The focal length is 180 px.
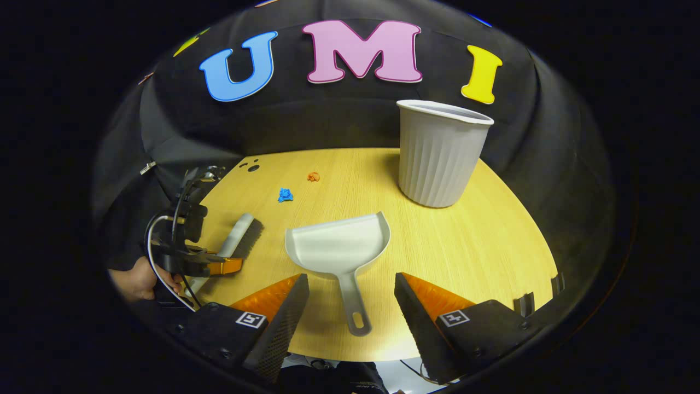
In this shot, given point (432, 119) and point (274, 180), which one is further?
point (274, 180)

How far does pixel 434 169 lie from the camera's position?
303mm

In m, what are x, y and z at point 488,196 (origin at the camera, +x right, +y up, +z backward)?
(0.380, 0.015, -0.376)

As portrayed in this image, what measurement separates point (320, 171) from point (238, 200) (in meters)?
0.288

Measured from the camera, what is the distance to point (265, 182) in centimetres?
52.5

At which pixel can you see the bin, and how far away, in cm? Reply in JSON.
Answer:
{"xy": [440, 153], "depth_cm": 27.3}

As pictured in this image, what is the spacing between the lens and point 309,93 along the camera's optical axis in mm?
445

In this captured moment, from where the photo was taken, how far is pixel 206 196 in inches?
20.26

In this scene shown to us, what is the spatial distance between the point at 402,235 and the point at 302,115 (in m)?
0.528

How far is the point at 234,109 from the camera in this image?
0.465 m

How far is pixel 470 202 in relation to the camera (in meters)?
0.370

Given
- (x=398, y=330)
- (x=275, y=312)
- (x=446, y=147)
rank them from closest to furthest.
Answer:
(x=275, y=312) → (x=398, y=330) → (x=446, y=147)

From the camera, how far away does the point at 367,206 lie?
40.5 cm

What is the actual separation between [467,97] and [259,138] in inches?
31.15

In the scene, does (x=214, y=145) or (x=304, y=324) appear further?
(x=214, y=145)

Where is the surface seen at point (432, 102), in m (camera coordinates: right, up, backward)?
(0.206, 0.281, -0.338)

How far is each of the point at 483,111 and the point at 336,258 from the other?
0.674m

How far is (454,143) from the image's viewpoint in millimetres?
244
